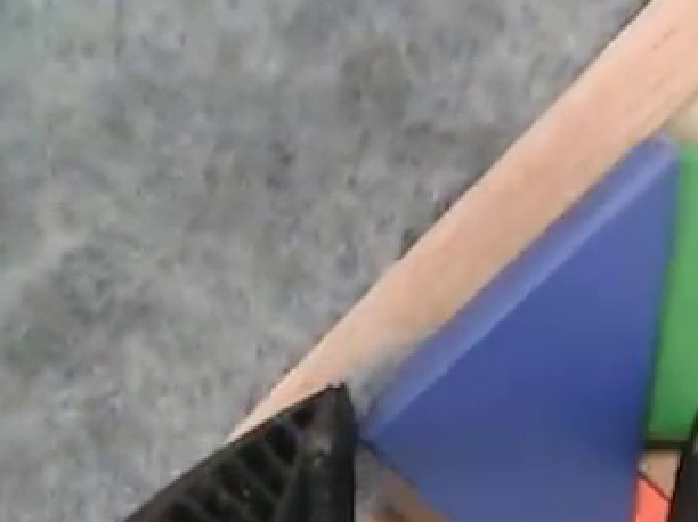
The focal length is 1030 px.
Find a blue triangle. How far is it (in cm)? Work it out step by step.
Location: (512, 418)
Endpoints: (407, 360), (649, 394)
Span in pixels = √((649 - 407)² + (394 - 360)²) = 244 px
Real span ≈ 3.1 cm
Depth = focal length × real span / span in pixels = 1030 × 3.1 / 244 = 13.1 cm
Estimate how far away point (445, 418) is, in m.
0.13
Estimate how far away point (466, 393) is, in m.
0.13
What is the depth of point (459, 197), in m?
0.13
